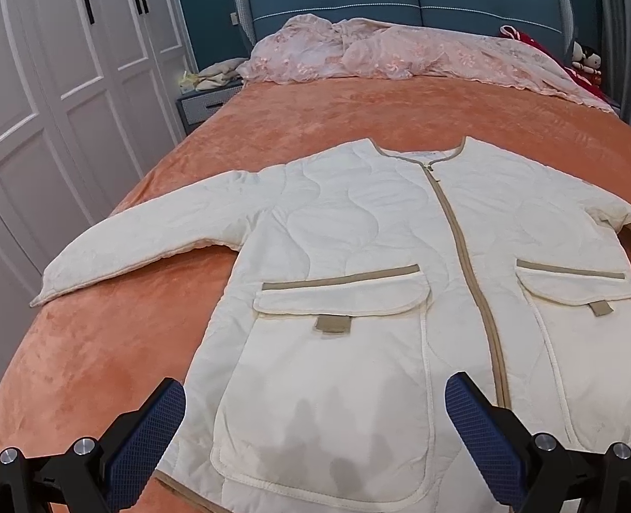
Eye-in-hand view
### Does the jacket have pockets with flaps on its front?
Yes, it does.

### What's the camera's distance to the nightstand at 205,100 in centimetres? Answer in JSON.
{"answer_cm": 156.2}

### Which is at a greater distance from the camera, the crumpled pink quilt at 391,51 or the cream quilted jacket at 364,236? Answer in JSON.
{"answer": "crumpled pink quilt"}

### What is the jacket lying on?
A bed with an orange cover.

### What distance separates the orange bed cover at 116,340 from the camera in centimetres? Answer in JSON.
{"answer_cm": 29.5}

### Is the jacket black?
No, the jacket is a creamy white.

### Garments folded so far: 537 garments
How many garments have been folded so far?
So far, 537 garments have been folded.

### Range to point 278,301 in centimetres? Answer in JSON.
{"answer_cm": 28.4}

